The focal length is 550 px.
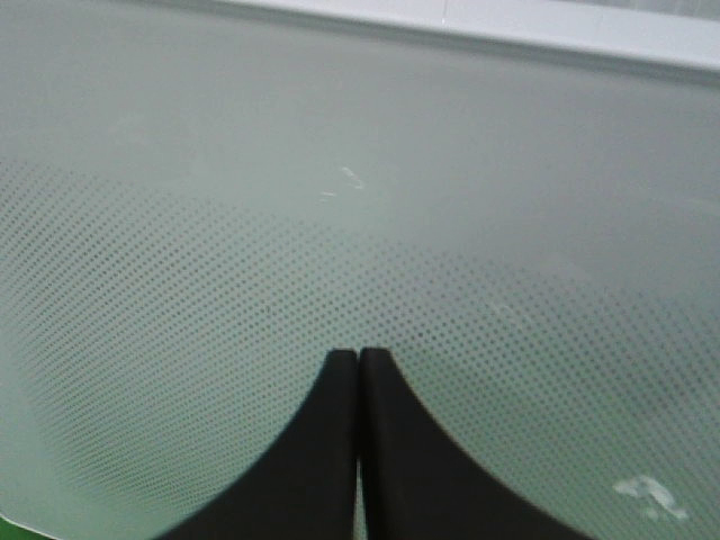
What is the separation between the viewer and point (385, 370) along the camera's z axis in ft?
0.343

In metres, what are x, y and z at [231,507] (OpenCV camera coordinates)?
(-0.015, 0.031, 0.065)

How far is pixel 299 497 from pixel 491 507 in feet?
0.073

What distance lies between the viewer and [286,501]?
0.066m

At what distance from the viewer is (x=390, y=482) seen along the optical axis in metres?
0.071

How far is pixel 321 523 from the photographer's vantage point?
0.061m

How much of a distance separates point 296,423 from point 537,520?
0.127ft

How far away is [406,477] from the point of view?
2.81 inches

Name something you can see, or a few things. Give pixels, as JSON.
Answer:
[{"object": "dotted door panel", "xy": [339, 226]}]

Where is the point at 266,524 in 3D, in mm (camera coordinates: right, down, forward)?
(-10, 30, 61)

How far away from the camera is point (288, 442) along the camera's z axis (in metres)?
0.081

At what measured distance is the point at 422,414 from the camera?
9.0cm

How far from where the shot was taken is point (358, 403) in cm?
9.6
